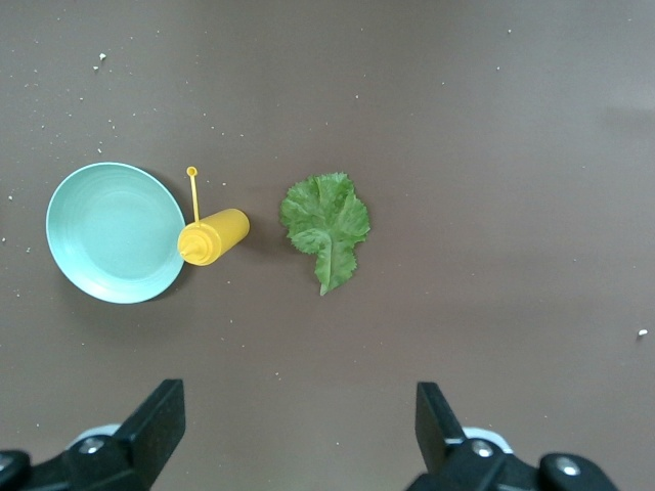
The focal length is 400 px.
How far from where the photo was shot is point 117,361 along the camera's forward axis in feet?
2.00

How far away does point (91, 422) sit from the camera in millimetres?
631

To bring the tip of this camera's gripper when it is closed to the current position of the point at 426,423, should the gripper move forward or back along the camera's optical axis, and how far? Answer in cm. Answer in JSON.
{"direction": "back", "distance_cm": 3.2}

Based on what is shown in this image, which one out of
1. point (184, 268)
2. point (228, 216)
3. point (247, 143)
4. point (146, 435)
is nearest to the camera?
point (146, 435)

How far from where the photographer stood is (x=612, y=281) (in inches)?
22.03

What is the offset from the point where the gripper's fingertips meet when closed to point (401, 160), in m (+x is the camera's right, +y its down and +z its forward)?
(0.107, -0.178, 0.371)

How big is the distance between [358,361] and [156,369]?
0.31m

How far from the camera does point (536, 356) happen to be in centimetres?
58.6

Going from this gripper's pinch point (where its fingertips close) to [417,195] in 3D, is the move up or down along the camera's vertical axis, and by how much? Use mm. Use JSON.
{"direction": "up", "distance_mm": 130}

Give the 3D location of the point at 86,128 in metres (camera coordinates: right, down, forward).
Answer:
(-0.334, -0.163, 0.538)

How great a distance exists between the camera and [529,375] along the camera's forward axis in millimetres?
592

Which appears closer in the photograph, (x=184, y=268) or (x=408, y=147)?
(x=408, y=147)

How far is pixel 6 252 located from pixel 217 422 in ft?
1.33

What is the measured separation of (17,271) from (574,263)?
2.661 ft

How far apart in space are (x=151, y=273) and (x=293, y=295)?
0.672ft

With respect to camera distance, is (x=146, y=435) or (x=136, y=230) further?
(x=136, y=230)

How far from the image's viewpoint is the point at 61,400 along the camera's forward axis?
0.62m

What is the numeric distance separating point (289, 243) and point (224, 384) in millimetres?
245

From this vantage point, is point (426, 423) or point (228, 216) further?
point (228, 216)

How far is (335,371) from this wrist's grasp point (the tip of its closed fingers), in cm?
45.5

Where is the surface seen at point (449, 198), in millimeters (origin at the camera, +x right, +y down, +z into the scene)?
(164, -66, 543)

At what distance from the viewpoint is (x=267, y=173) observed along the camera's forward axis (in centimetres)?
54.4

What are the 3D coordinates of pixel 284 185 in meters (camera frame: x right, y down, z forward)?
(-0.064, -0.085, 0.547)

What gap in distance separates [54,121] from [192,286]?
294 millimetres

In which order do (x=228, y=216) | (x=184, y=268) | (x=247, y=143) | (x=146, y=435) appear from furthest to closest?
(x=184, y=268)
(x=247, y=143)
(x=228, y=216)
(x=146, y=435)

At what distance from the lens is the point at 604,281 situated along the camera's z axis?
56.0cm

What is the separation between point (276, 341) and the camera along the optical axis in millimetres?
593
